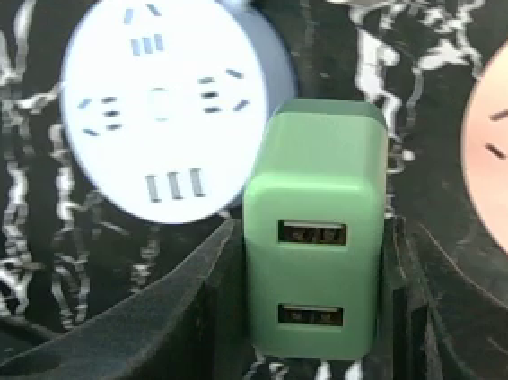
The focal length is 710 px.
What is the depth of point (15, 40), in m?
0.372
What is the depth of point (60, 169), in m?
0.375
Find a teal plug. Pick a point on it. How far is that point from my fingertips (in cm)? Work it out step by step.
Where the fingertips would meet: pixel (318, 233), depth ≈ 14.9 cm
Teal plug: pixel (316, 190), depth ≈ 12.6 cm
Ahead = object depth − fingertip depth = 12.6 − 14.9 = -2.3 cm
Right of the fingertips ≈ 0.1 cm
Down from the fingertips ≈ -1.0 cm
Distance = √(ahead² + right² + down²) = √((-2.3)² + 0.1² + (-1.0)²) = 2.5 cm
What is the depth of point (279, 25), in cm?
31.7
